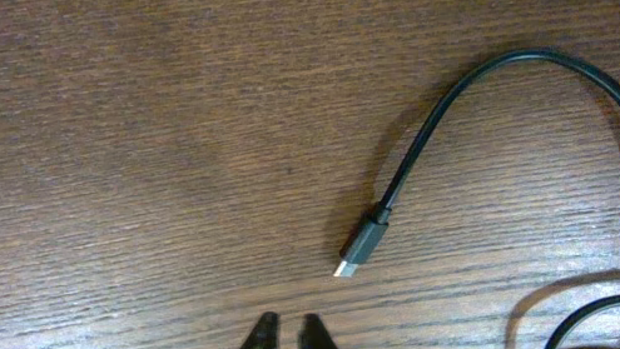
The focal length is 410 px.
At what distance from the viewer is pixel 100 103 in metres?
0.124

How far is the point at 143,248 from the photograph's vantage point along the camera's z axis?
0.433 feet

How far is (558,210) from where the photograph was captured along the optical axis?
0.442ft

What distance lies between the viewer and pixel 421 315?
14.0 centimetres

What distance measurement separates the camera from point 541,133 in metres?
0.130

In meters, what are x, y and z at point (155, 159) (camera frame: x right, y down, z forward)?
(-0.049, -0.005, 0.127)

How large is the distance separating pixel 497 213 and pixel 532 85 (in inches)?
1.63

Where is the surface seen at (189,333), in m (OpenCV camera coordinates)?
(-0.042, 0.055, 0.138)

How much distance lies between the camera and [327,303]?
138 millimetres

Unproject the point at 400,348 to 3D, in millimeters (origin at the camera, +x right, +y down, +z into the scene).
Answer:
(32, 62, 142)

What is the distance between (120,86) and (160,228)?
0.046 m

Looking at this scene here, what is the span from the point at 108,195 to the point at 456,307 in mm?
122

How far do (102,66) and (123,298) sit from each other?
76 millimetres

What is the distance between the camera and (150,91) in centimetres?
12.4

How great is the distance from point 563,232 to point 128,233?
0.473ft

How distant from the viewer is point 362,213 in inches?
5.22

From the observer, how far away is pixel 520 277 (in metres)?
0.138

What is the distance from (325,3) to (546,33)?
0.222 ft
